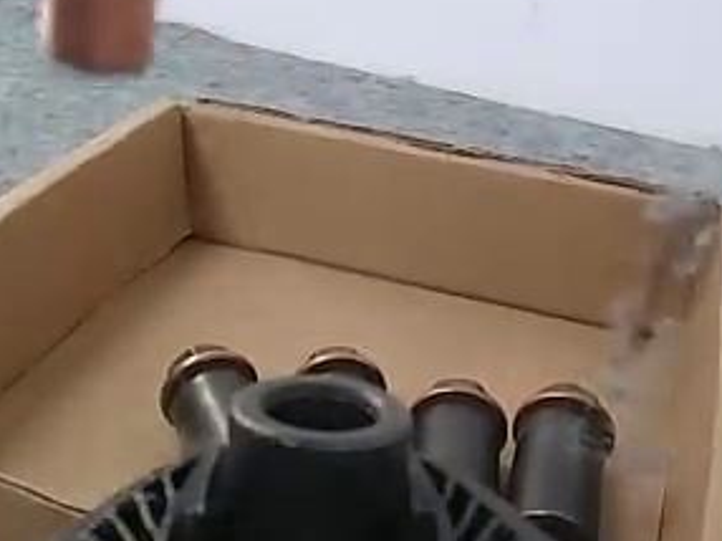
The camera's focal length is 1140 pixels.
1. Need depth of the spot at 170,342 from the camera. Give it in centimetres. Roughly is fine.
31 centimetres
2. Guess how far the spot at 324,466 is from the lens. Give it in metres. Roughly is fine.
0.11 metres
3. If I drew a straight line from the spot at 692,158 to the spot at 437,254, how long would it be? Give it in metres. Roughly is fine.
0.18 metres
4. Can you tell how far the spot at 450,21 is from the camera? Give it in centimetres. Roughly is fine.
50 centimetres
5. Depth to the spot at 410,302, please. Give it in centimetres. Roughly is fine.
34 centimetres
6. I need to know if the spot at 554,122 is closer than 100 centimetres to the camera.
yes
